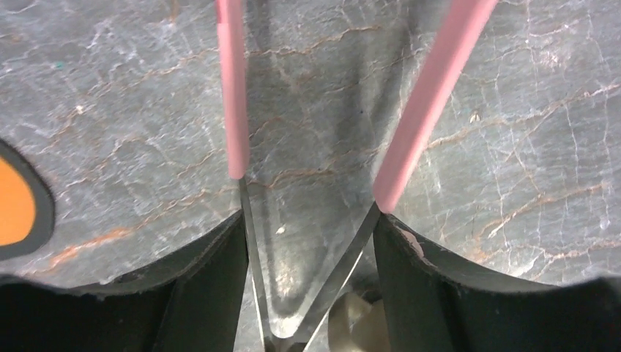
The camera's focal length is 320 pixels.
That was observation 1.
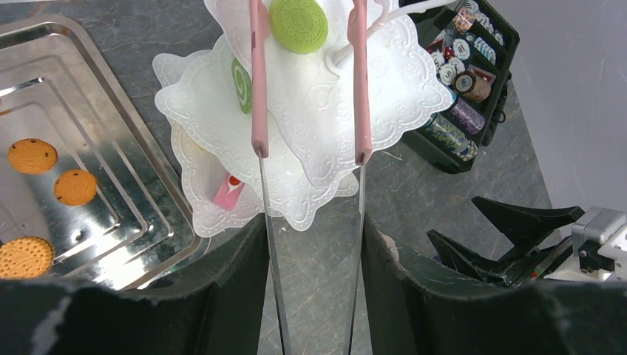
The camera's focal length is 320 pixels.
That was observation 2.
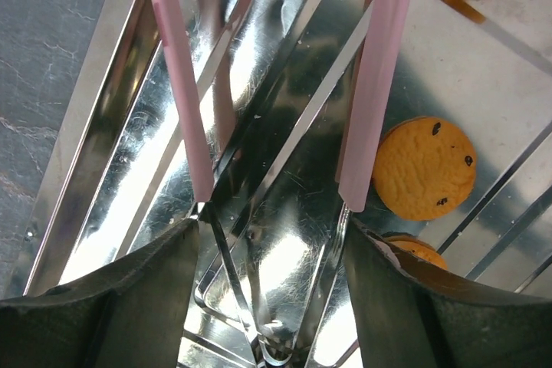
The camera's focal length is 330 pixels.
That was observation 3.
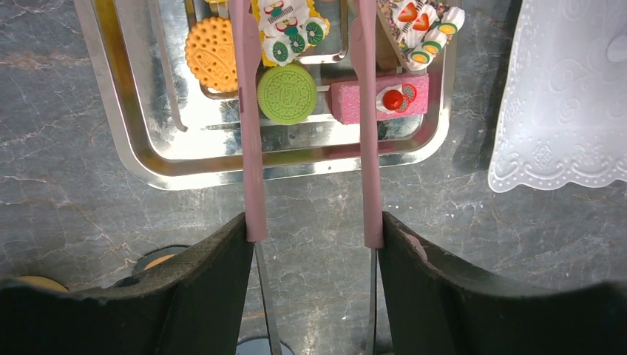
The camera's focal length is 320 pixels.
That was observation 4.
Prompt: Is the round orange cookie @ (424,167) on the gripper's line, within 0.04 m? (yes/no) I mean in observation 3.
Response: no

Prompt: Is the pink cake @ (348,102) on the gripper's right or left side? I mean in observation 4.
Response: right

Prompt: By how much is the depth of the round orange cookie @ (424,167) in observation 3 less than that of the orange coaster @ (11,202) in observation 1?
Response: 0.021 m

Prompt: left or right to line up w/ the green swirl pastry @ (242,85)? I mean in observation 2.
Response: left

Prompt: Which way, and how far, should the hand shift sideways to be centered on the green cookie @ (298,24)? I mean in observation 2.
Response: left 0.011 m

